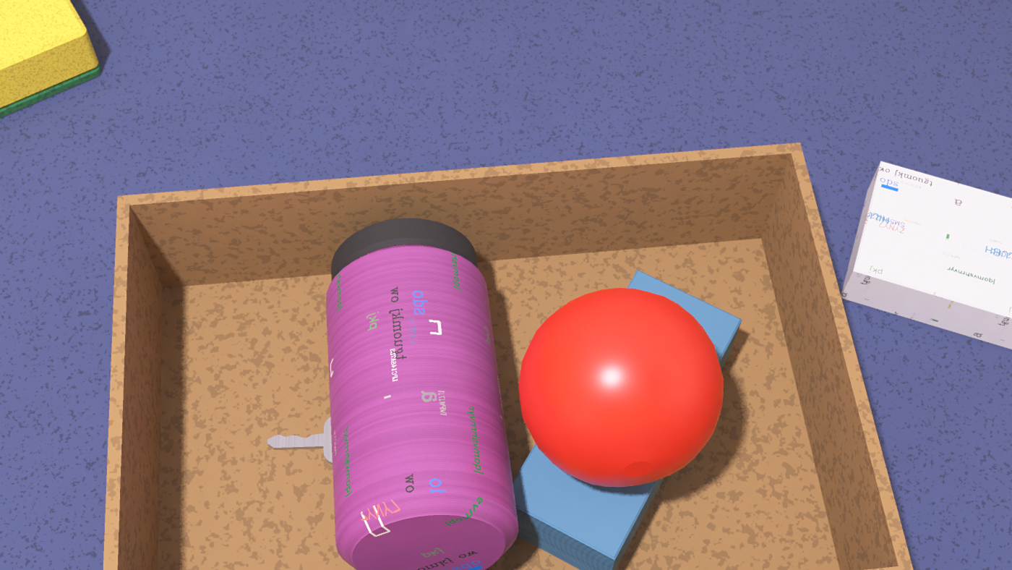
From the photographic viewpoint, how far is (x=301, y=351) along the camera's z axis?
0.63m

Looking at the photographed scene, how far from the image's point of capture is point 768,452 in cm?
60.8

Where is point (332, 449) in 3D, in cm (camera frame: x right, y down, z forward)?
(-7.0, 6.6, 54.5)

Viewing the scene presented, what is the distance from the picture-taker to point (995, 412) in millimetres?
623

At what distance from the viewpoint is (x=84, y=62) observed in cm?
69.4

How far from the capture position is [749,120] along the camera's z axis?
70.3cm

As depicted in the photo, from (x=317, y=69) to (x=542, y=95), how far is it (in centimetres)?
11.9

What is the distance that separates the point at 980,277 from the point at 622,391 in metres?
0.22

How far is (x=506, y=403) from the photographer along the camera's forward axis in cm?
61.7

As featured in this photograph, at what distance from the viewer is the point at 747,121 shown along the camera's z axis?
2.304 feet

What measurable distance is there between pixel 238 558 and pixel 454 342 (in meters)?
0.14

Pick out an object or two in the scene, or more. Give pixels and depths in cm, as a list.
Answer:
- jar [416, 403]: 52.5 cm

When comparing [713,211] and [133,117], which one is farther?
[133,117]

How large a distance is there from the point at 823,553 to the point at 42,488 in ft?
1.12

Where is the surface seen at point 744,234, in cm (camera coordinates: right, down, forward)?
(11.6, -2.4, 65.9)

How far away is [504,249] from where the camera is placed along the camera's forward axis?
64.6 centimetres

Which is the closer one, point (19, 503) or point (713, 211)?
point (19, 503)
